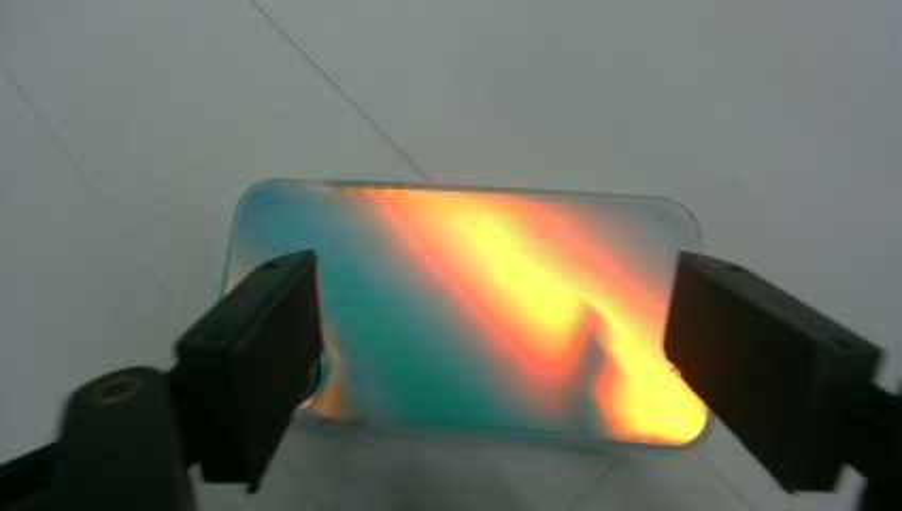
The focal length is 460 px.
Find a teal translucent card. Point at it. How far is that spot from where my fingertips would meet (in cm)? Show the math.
Where the fingertips would meet: pixel (486, 282), depth ~ 11.2 cm
Teal translucent card: pixel (496, 288), depth ~ 14.3 cm
Ahead = object depth - fingertip depth = 14.3 - 11.2 = 3.1 cm
Right of the fingertips ~ 0.6 cm
Down from the fingertips ~ 0.4 cm
Total distance = sqrt(ahead**2 + right**2 + down**2) = sqrt(3.1**2 + 0.6**2 + 0.4**2) = 3.2 cm
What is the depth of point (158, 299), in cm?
15.5
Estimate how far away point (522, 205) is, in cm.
15.0
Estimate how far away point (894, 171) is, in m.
0.15
